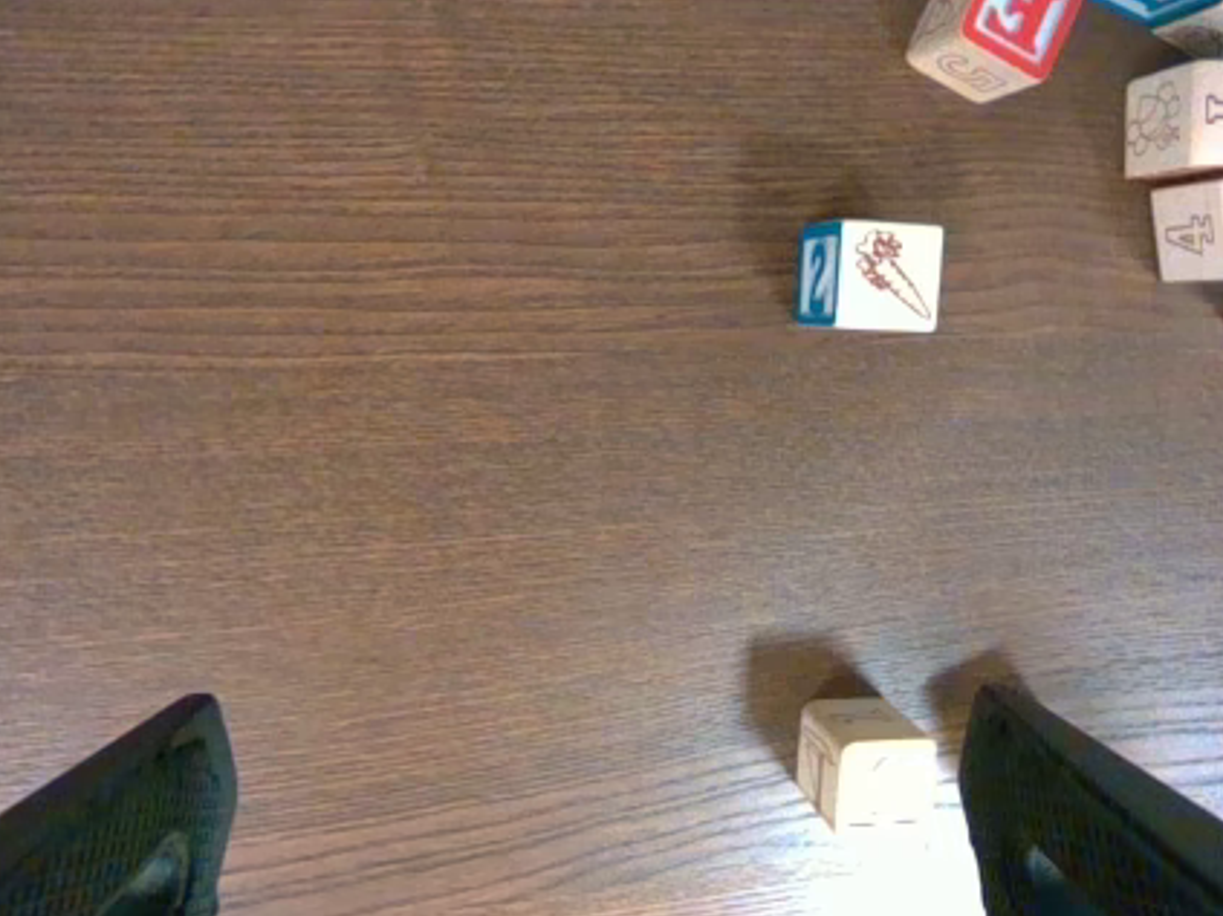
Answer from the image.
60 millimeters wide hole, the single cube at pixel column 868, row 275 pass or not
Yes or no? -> yes
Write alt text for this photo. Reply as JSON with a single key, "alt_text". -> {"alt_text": "Toy blocks with printed letters, numbers and pictures scattered on a brown surface, with two dark gripper fingers at the bottom corners."}
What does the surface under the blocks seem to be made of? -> It seems to be made of wood, or something with a wood-grain finish.
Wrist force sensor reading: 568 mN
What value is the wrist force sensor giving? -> 568 mN
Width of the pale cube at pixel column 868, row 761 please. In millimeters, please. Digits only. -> 44
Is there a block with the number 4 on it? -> Yes, a block near the right edge shows a 4.
